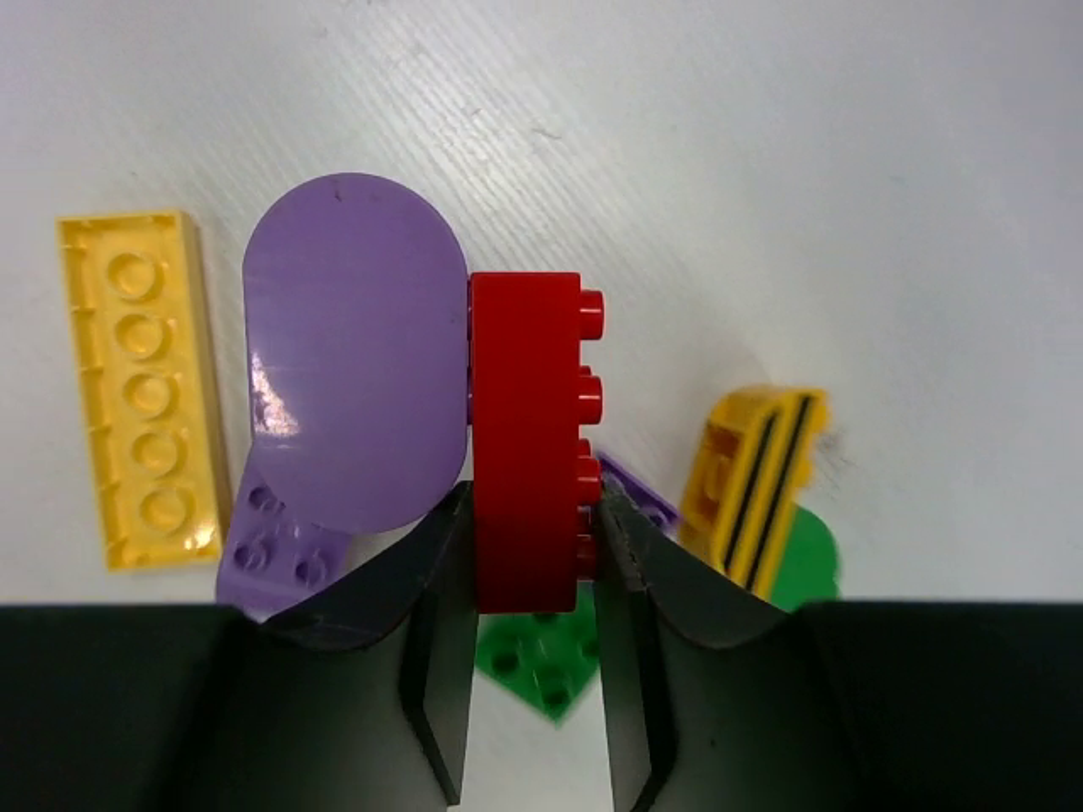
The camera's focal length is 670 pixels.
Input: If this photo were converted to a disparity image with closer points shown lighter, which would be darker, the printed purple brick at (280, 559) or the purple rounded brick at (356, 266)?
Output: the printed purple brick
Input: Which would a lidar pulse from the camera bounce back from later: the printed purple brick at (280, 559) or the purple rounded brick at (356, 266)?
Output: the printed purple brick
